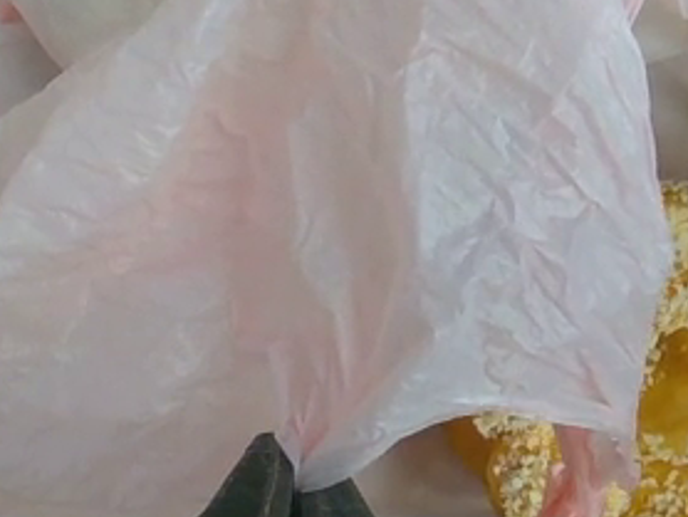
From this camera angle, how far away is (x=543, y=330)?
13.5 centimetres

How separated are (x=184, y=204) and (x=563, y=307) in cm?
6.2

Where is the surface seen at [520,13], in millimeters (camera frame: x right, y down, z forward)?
(25, -35, 145)

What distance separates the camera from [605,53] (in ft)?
0.474

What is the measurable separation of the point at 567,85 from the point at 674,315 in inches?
6.03

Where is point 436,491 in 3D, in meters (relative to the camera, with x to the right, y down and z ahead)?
(0.028, 0.070, 0.290)

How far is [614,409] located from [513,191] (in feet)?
0.110

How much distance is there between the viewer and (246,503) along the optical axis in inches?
4.42

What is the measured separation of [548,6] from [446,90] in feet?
0.067

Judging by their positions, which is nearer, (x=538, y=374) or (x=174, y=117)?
(x=538, y=374)

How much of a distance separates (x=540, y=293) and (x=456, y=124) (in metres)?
0.026

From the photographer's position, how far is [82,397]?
0.501ft

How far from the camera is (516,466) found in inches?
10.67

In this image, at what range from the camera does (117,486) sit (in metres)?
0.153

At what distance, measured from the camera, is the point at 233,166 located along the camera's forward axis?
15.7 centimetres

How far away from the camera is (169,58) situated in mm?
154

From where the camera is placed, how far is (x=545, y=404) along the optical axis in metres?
0.132

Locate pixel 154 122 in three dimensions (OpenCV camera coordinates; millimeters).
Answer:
(-30, -21, 154)
